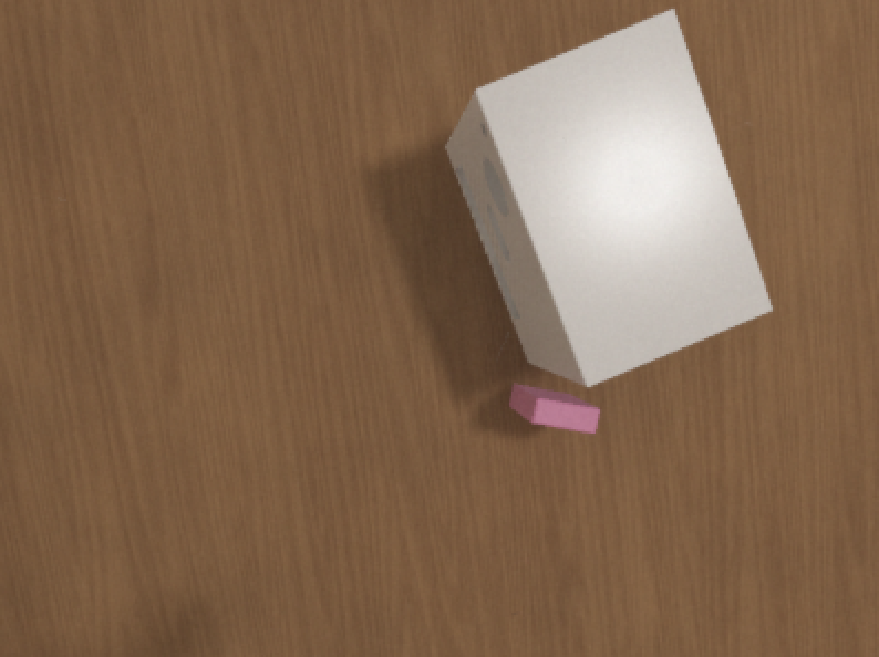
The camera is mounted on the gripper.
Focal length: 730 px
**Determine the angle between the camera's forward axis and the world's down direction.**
About 6°.

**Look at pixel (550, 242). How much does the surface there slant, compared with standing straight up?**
About 90°.

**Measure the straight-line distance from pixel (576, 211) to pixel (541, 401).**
About 88 millimeters.

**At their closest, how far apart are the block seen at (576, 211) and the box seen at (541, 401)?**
About 12 millimeters.

